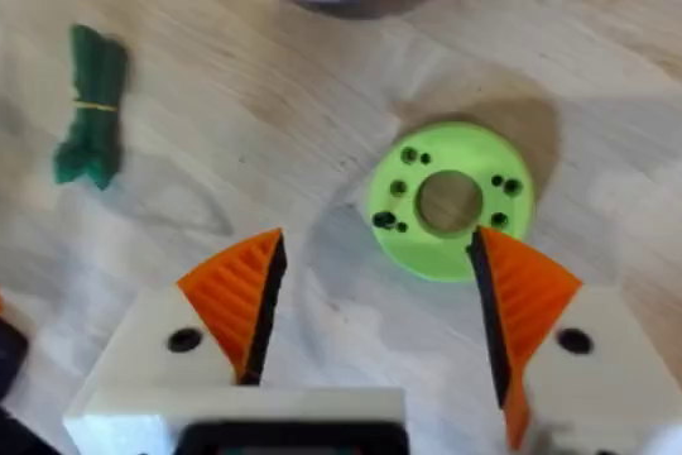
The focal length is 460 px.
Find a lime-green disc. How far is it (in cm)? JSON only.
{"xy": [454, 145], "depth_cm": 24.7}
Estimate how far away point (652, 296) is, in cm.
25.7
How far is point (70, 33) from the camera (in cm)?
30.7
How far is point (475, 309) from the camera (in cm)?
27.8
